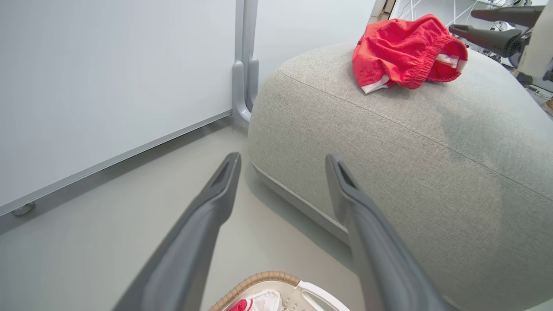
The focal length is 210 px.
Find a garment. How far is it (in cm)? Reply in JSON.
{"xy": [408, 53], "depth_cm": 30.3}
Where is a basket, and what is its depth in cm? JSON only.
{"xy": [277, 281], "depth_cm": 27.7}
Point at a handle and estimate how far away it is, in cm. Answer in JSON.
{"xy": [308, 287], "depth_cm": 26.5}
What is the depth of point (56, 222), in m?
0.416
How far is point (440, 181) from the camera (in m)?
0.265
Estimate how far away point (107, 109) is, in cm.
42.0
